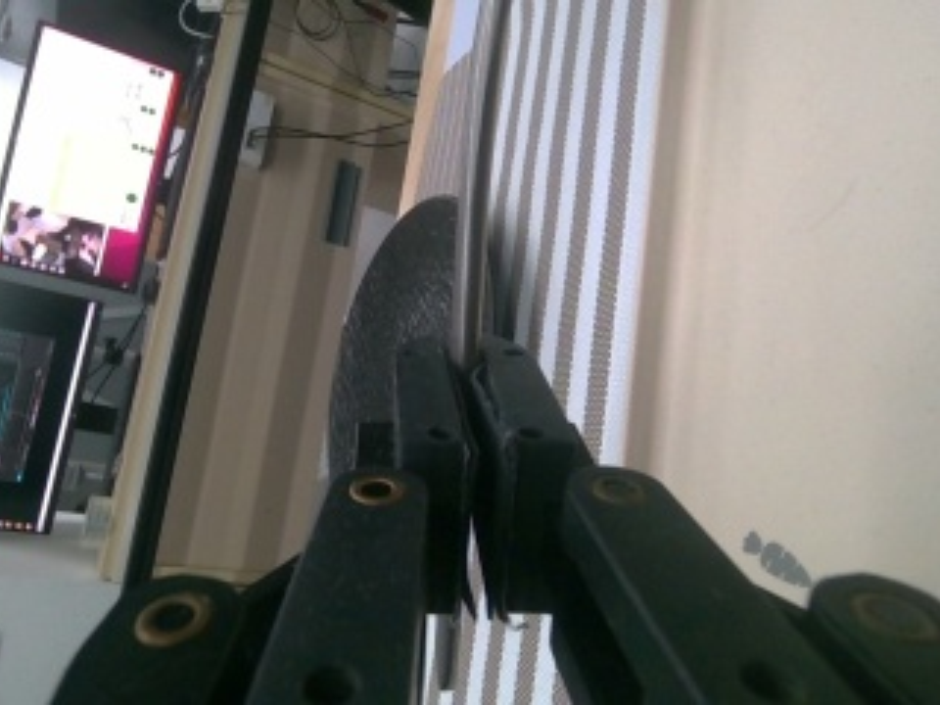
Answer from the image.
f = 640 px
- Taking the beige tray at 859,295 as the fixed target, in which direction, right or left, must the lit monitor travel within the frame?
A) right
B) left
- A)
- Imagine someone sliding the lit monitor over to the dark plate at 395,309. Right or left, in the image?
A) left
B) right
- B)
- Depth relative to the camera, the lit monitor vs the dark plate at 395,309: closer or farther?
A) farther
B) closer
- A)
